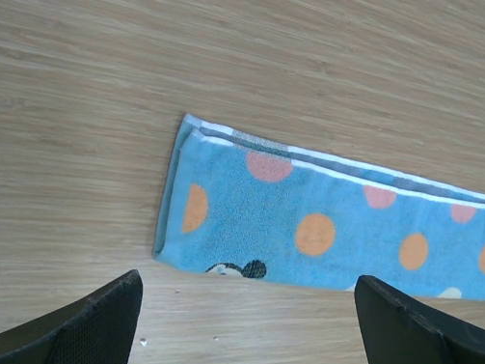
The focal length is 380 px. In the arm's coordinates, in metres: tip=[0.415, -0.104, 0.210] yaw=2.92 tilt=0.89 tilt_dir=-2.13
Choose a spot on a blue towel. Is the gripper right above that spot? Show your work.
Blue towel: pixel (255, 208)
Where the gripper would land: (169, 245)
Error right in the picture ≈ 0.081 m
Error up in the picture ≈ 0.032 m
Picture right, in the arm's axes = (cos(yaw), sin(yaw)) = (cos(2.92), sin(2.92)) = (-0.976, 0.220)
Picture up, in the arm's axes = (-sin(yaw), cos(yaw)) = (-0.220, -0.976)
Move = error right × picture right + error up × picture up = 0.081 × (-0.976, 0.220) + 0.032 × (-0.220, -0.976) = (-0.086, -0.013) m
New position = tip + move = (0.415, -0.104) + (-0.086, -0.013) = (0.329, -0.117) m
Distance to move = √((-0.086)² + (-0.013)²) = 0.087 m
Lined up (within 0.02 m)? 0.087 ≥ 0.02, so no
